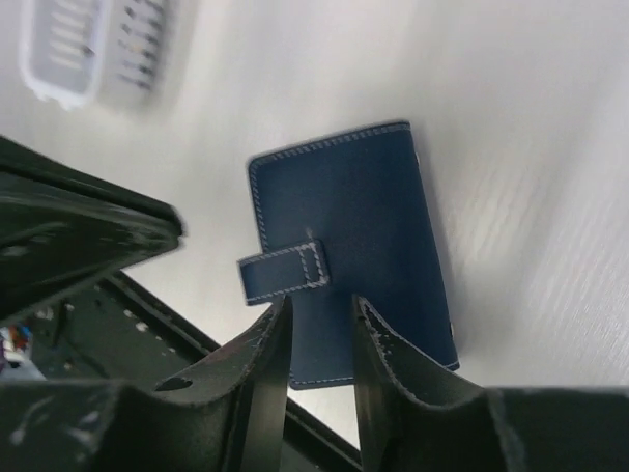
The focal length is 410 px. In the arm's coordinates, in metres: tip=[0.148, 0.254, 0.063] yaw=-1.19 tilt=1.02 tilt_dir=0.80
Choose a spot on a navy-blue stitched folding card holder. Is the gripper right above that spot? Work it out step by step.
Navy-blue stitched folding card holder: pixel (339, 201)
Spot straight below the gripper: (380, 296)
Gap right in the image ≈ -0.008 m
Gap up in the image ≈ 0.042 m
Image right, in the arm's axes = (cos(yaw), sin(yaw)) = (cos(-1.19), sin(-1.19)) = (0.372, -0.928)
Image up, in the arm's axes = (-sin(yaw), cos(yaw)) = (0.928, 0.372)
Move = gap right · image right + gap up · image up = -0.008 · (0.372, -0.928) + 0.042 · (0.928, 0.372) = (0.036, 0.023) m
New position = tip + move = (0.148, 0.254) + (0.036, 0.023) = (0.184, 0.277) m
Length of the move = √(0.036² + 0.023²) = 0.043 m
Lined up (within 0.02 m)? 0.043 ≥ 0.02, so no
